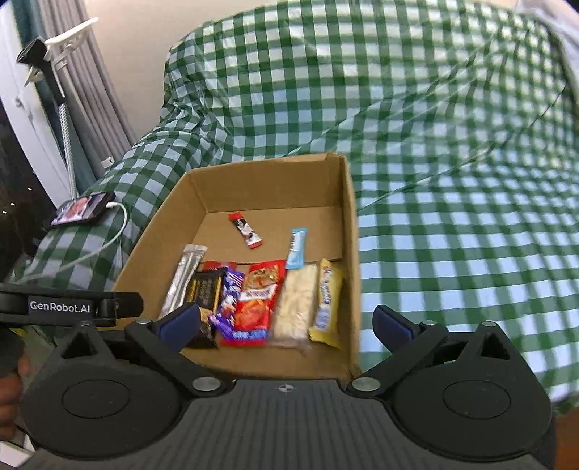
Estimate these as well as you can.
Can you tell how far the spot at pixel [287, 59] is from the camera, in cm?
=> Roughly 56.0 centimeters from the viewpoint.
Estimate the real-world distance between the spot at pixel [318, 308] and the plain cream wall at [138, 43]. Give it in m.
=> My estimate is 1.058 meters.
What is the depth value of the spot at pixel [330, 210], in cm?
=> It's about 46.1 centimeters away.
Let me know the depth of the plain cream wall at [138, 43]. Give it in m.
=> 0.679 meters from the camera.
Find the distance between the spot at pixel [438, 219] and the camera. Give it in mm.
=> It's roughly 427 millimeters from the lens.
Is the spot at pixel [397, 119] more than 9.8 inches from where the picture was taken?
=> yes
